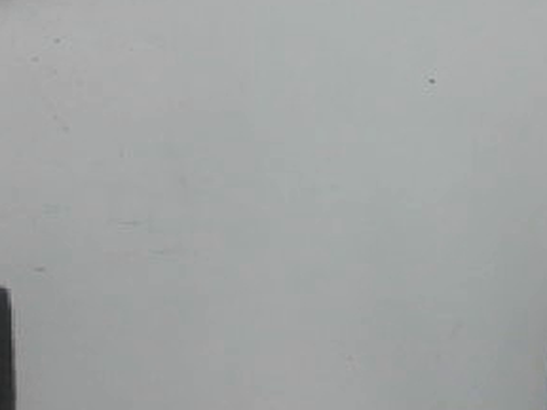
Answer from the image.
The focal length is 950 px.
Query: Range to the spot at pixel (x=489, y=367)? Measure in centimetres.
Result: Approx. 38.8 centimeters
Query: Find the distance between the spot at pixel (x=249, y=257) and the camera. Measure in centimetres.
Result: Approx. 42.3 centimeters
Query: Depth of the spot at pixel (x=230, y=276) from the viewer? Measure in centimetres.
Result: Approx. 41.8 centimeters
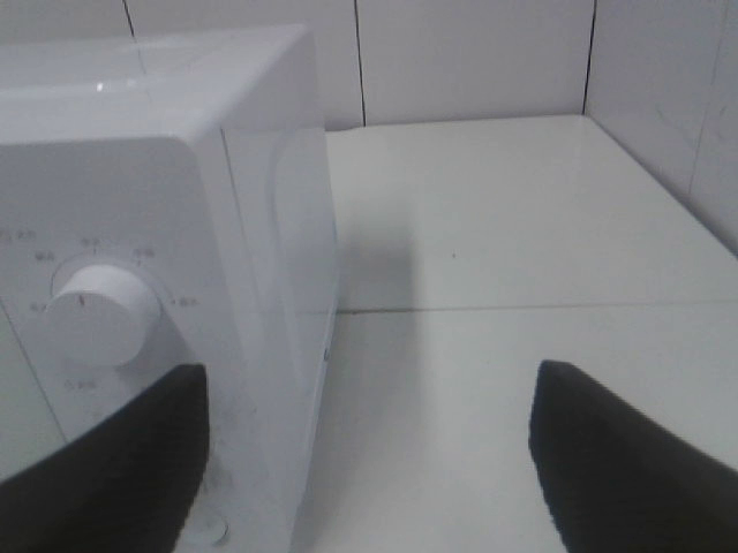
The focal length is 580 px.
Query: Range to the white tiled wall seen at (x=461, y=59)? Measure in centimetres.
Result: Approx. 94.7 centimeters
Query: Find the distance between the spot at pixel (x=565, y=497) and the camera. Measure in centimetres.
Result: Approx. 10.4 centimeters
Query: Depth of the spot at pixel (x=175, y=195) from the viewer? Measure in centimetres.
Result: Approx. 20.5 centimeters
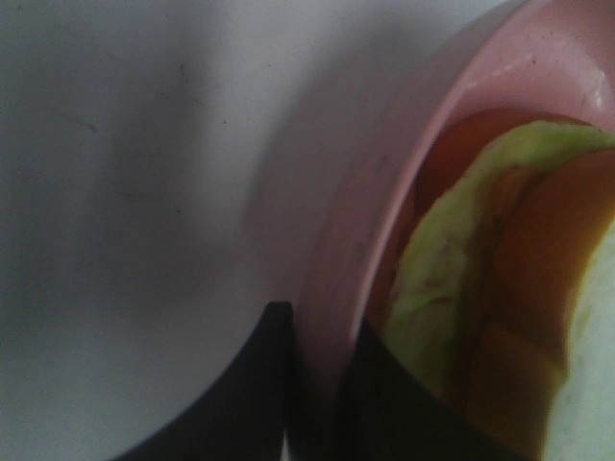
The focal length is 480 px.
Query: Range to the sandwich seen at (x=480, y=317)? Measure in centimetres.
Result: Approx. 11.7 centimeters
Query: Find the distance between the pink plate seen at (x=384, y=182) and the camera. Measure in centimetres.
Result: Approx. 8.7 centimeters
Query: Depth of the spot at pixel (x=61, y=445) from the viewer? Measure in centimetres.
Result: Approx. 13.3 centimeters
